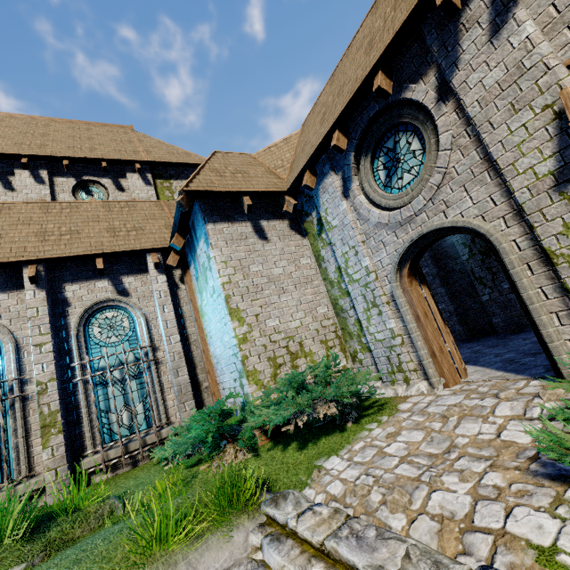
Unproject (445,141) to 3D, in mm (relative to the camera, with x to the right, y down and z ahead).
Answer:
(2657, -2378, 4711)

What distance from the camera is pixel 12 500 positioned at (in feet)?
14.5

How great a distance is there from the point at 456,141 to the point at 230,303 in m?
5.48

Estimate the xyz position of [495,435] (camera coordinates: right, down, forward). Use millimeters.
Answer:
(2611, 1860, 3533)

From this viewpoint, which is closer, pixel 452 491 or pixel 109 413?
pixel 452 491

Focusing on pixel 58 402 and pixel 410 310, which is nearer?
pixel 410 310

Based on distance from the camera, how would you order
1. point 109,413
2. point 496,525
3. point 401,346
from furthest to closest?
point 109,413, point 401,346, point 496,525

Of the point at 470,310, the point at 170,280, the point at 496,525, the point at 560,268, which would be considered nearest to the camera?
the point at 496,525

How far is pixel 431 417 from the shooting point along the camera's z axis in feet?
14.9

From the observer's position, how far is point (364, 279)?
6.65 metres

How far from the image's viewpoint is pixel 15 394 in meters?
6.84

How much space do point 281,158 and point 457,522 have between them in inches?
396

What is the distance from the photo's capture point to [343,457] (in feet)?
14.8

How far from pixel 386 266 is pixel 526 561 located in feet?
15.8

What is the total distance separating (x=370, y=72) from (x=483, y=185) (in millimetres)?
2929

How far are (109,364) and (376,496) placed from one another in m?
7.31

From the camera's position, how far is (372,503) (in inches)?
128

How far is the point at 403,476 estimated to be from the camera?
11.3 ft

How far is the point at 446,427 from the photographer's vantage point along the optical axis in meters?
4.11

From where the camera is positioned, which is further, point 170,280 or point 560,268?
point 170,280

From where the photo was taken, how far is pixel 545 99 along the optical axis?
3564 millimetres

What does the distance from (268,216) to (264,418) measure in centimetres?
545

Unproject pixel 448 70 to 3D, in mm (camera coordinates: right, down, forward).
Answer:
(2551, -3344, 4449)
